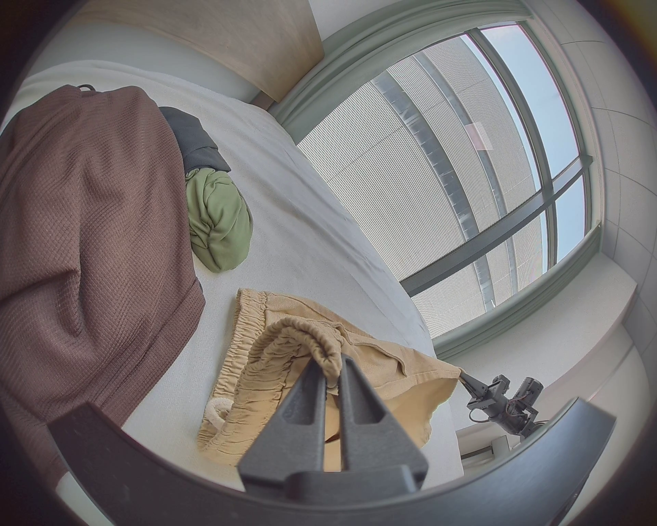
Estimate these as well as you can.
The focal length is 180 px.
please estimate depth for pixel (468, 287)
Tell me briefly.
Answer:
Approximately 1287 mm.
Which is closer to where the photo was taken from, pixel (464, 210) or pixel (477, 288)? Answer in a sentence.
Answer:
The nearer one is pixel (464, 210).
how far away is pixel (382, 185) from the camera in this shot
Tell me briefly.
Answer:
Close to 1079 mm.
